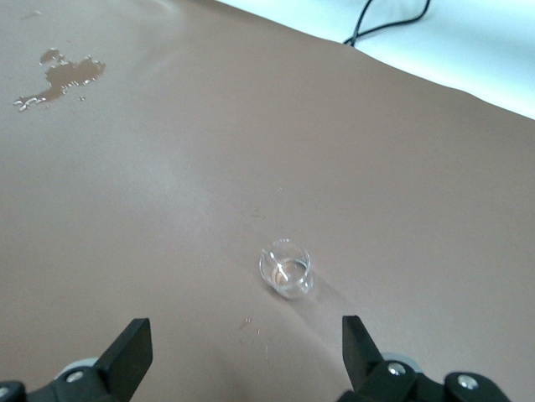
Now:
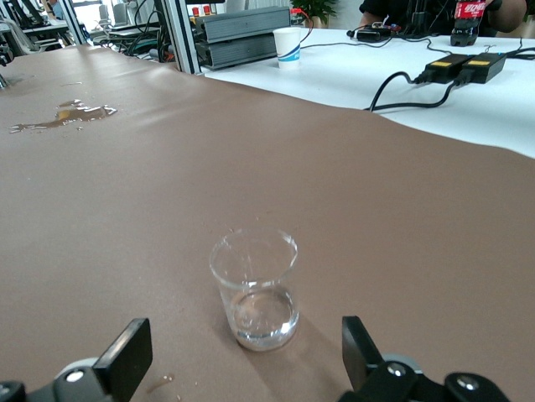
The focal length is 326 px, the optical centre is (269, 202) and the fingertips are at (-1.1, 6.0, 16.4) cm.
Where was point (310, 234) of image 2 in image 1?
[312, 208]
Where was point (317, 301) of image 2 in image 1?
[323, 261]
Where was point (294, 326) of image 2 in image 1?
[312, 281]
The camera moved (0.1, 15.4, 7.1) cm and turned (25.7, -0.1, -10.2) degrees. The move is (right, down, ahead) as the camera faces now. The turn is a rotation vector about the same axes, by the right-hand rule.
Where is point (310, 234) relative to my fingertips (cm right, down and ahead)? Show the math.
Same point in image 1: (312, 208)
Lens distortion: small
With the camera's turn undone = (312, 208) rotated by (-25.7, 0.1, 10.2) degrees = (302, 375)
Shift in y = 375 - 234 = 141 px
Pixels from centre = 375 - 202 = 173 px
Depth = (focal length · move down - pixels from centre · move ahead) / shift = (326 · 15.4 - 173 · 7.1) / 141 = (5020.4 - 1228.3) / 141 = 3792.1 / 141 = 26.9 cm
Right of the camera = (x - centre x) · depth / focal length = (310 - 269) · 26.9 / 326 = 3.4 cm
Down from the camera = (y - centre y) · depth / focal length = (234 - 202) · 26.9 / 326 = 2.6 cm
Offset = (right, down, depth) - fingertips = (3.4, 2.6, 26.9) - (-1.1, 6.0, 16.4) = (4.5, -3.4, 10.5) cm
Is that point where the fingertips would close? no
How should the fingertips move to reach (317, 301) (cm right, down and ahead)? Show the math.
Same point in image 1: (323, 261)
Lens distortion: small
With the camera's turn undone = (323, 261) rotated by (-25.7, 0.1, 10.2) degrees = (307, 450)
Shift in y = 450 - 301 = 149 px
Pixels from centre = 450 - 202 = 248 px
Depth = (focal length · move down - pixels from centre · move ahead) / shift = (326 · 15.4 - 248 · 7.1) / 149 = (5020.4 - 1760.8) / 149 = 3259.6 / 149 = 21.9 cm
Right of the camera = (x - centre x) · depth / focal length = (317 - 269) · 21.9 / 326 = 3.2 cm
Down from the camera = (y - centre y) · depth / focal length = (301 - 202) · 21.9 / 326 = 6.7 cm
Offset = (right, down, depth) - fingertips = (3.2, 6.7, 21.9) - (-1.1, 6.0, 16.4) = (4.3, 0.7, 5.5) cm
Is that point where the fingertips would close? no
